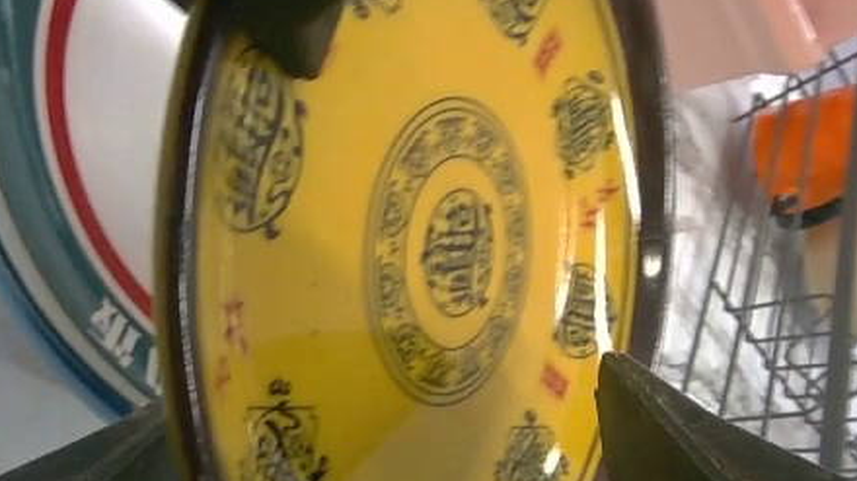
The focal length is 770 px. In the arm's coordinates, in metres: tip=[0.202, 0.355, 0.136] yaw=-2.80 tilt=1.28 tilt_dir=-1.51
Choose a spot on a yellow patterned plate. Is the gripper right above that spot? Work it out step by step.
Yellow patterned plate: at (413, 240)
Spot straight below the gripper: (419, 375)
Offset right in the image ~ -0.019 m
Offset up in the image ~ 0.018 m
Image right, in the arm's axes = (cos(yaw), sin(yaw)) = (cos(-2.80), sin(-2.80)) = (-0.942, -0.335)
Image up, in the arm's axes = (-sin(yaw), cos(yaw)) = (0.335, -0.942)
Move = offset right * image right + offset up * image up = -0.019 * (-0.942, -0.335) + 0.018 * (0.335, -0.942) = (0.024, -0.011) m
Target = tip + move = (0.202, 0.355) + (0.024, -0.011) = (0.226, 0.344) m
Distance to move = sqrt(0.024**2 + (-0.011)**2) = 0.026 m
Lined up (within 0.02 m)? 0.026 >= 0.02, so no
